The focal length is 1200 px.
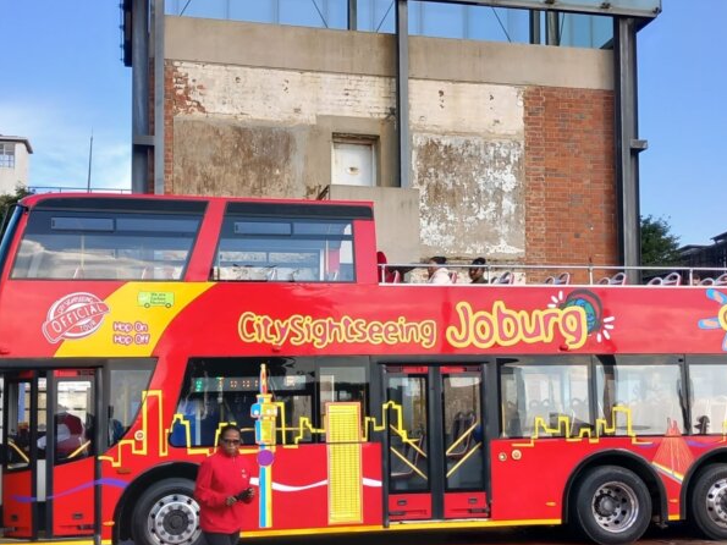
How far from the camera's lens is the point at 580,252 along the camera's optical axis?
76.1 ft

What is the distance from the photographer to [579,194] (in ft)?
76.4

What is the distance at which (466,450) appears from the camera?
14025mm

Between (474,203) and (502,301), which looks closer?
(502,301)

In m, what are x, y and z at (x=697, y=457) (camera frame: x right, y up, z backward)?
(4.08, -2.27, -14.56)

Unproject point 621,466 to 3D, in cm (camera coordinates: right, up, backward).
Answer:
(313, -235, -1450)

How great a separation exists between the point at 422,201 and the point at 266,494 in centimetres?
1006

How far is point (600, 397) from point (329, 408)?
3.32 meters

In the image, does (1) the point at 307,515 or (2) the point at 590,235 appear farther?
(2) the point at 590,235

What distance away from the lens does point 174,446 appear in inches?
522

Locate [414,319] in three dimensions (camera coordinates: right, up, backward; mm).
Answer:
(601, -548, -14000)

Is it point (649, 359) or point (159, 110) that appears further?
point (159, 110)

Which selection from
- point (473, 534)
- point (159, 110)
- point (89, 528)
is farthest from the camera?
point (159, 110)

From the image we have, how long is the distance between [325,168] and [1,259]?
32.4 feet

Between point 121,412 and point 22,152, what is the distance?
2411 inches

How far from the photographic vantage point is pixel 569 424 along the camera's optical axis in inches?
564

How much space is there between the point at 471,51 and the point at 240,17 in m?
4.52

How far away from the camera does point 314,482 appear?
44.7 feet

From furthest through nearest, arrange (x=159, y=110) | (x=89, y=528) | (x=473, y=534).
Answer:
1. (x=159, y=110)
2. (x=473, y=534)
3. (x=89, y=528)

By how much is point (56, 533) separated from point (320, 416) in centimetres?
306

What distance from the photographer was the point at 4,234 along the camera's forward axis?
13238 mm

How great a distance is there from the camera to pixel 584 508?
14.2 m

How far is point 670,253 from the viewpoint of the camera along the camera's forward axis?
2098 inches
